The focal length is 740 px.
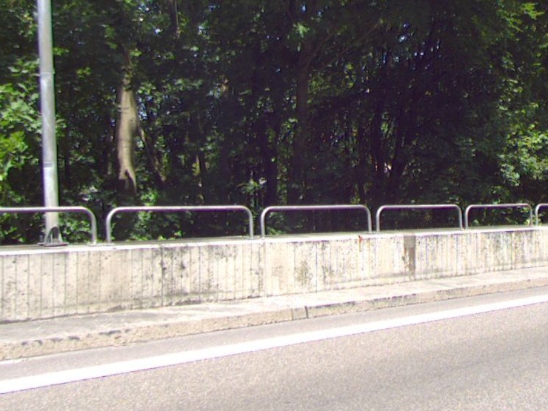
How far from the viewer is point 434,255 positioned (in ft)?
36.8

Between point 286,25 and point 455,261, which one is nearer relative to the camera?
point 455,261

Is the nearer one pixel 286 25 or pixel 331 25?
pixel 331 25

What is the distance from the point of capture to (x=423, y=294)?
391 inches

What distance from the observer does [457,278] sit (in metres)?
11.1

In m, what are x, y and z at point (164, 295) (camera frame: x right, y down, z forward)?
(-1.22, 0.97, 8.28)

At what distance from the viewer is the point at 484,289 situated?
10785 mm

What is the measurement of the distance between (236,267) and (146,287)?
1225 mm

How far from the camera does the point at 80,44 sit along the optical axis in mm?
12670

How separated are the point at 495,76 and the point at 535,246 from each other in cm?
802

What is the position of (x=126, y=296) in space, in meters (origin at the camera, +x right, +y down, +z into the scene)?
(-1.58, 0.94, 7.99)

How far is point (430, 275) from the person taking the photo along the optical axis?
11168 millimetres

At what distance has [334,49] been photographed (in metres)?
17.9

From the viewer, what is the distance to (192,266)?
8.54m

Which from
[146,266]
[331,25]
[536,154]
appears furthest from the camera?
[536,154]

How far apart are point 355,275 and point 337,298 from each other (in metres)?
1.16

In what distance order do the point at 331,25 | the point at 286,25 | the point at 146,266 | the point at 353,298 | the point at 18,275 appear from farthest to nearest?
the point at 286,25
the point at 331,25
the point at 353,298
the point at 146,266
the point at 18,275

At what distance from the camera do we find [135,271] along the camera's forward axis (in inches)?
317

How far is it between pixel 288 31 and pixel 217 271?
794cm

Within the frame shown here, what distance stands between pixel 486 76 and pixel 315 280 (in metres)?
12.4

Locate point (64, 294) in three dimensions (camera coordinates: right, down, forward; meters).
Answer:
(-2.11, 0.86, 7.55)

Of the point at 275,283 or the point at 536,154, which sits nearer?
the point at 275,283

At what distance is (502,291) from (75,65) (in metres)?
7.83
